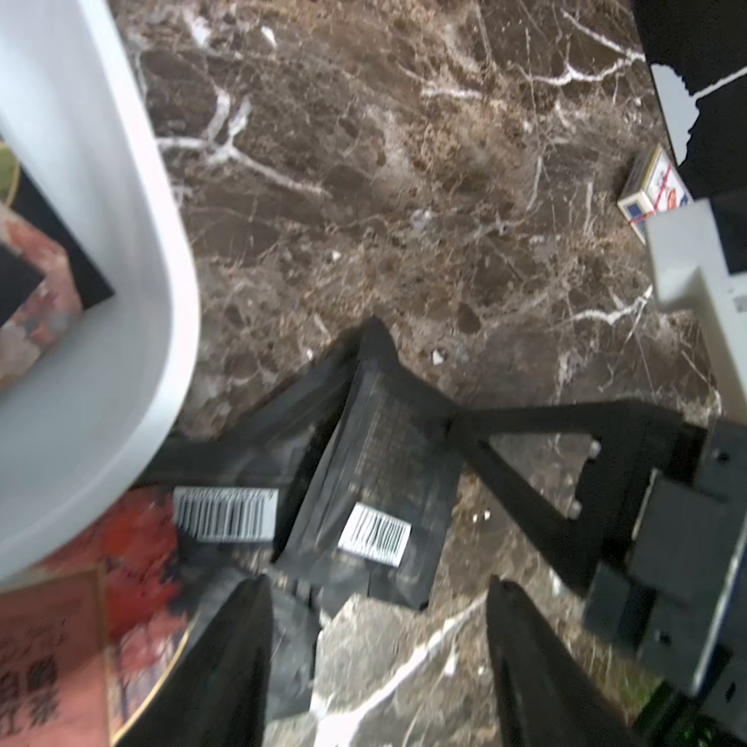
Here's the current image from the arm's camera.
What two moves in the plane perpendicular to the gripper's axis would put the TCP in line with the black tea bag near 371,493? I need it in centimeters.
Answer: left: 0.8 centimeters and down: 3.6 centimeters
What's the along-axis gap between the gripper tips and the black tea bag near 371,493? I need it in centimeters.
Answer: 7.0 centimeters
